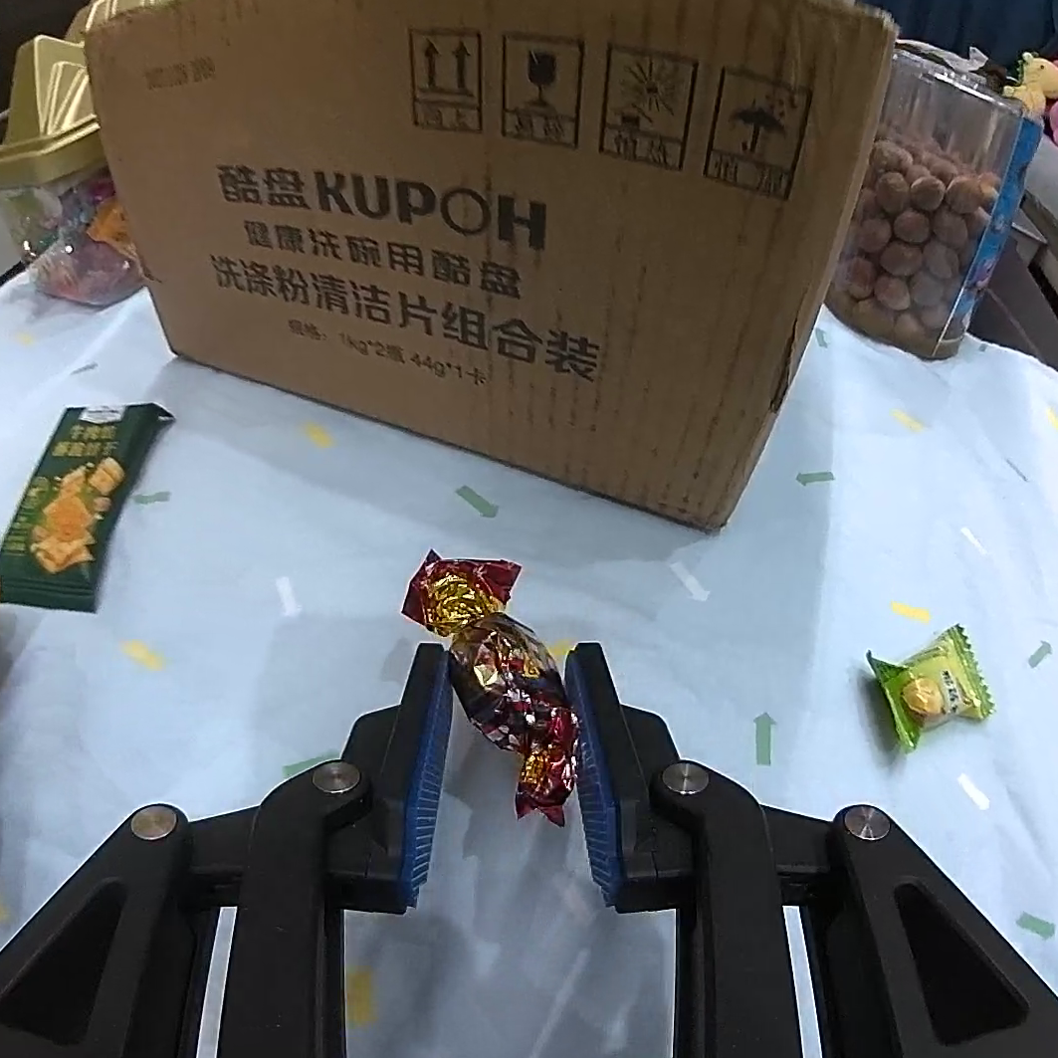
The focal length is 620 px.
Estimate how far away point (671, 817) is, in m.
0.070
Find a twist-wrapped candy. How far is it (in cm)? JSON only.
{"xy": [507, 680], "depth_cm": 10.6}
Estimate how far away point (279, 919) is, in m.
0.049
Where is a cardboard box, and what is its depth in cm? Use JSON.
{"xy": [529, 208], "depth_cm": 12.4}
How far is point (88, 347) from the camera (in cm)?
24.7
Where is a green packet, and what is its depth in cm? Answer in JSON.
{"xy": [76, 496], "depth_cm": 17.4}
